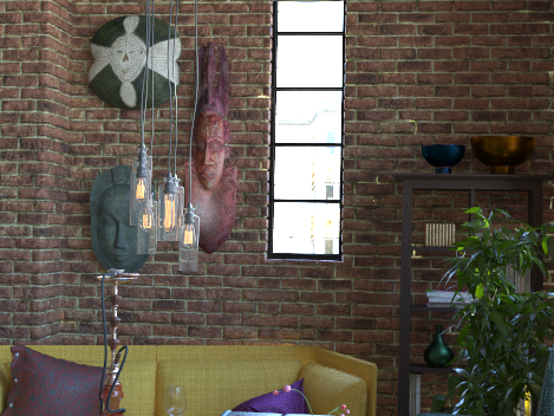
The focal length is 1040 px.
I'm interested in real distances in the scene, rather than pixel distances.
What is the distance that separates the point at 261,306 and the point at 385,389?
790 millimetres

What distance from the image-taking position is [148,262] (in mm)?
5730

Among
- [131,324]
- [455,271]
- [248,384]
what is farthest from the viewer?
[131,324]

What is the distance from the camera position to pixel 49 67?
17.9 ft

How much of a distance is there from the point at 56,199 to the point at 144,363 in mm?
1016

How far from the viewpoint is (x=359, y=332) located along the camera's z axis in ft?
18.3

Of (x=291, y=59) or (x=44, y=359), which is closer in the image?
(x=44, y=359)

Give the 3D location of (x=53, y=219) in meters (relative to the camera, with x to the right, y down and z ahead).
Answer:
(-1.19, 0.06, 5.58)

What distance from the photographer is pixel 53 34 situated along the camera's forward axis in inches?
217

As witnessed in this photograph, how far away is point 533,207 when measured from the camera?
512 cm

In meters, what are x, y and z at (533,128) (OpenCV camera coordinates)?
(1.35, -0.42, 5.47)

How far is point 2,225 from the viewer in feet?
17.9

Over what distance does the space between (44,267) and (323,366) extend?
1.54 meters

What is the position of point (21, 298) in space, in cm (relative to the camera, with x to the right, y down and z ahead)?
(-133, 47, 545)

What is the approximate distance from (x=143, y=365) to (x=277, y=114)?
5.09ft

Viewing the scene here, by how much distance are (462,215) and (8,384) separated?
8.08ft

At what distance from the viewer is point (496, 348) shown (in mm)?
4207

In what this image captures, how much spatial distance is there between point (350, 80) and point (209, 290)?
1364 millimetres

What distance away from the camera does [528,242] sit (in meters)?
4.23

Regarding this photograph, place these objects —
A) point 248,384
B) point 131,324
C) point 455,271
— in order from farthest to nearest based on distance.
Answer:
1. point 131,324
2. point 248,384
3. point 455,271

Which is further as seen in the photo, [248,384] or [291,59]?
[291,59]

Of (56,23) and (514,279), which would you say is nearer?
(514,279)

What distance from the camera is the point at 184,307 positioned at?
569 centimetres
